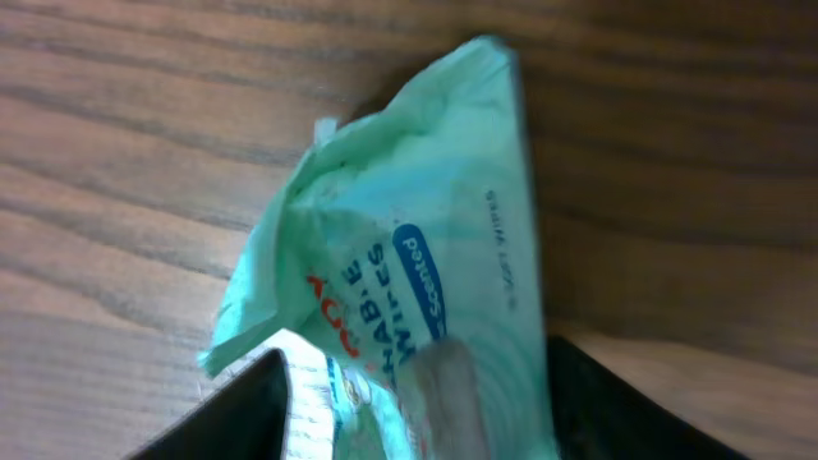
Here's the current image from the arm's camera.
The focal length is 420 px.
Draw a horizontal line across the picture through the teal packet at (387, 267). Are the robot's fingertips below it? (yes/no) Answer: Yes.
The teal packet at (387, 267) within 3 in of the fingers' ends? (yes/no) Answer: Yes.
